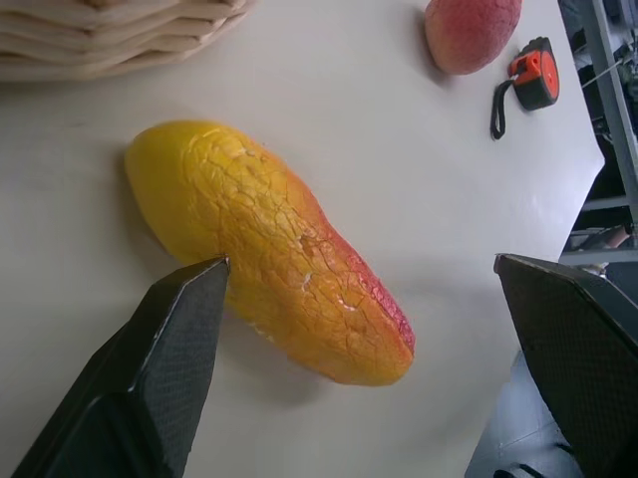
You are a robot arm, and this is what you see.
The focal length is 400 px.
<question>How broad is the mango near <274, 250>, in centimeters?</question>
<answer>I'd say 4.0 centimeters.</answer>
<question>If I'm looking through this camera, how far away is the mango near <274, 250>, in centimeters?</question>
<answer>10.8 centimeters.</answer>
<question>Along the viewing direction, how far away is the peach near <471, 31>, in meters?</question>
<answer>Close to 0.254 meters.</answer>
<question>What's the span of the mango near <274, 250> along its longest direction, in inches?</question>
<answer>4.4 inches, roughly.</answer>
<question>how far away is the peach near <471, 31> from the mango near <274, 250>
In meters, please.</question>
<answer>They're about 0.231 meters apart.</answer>
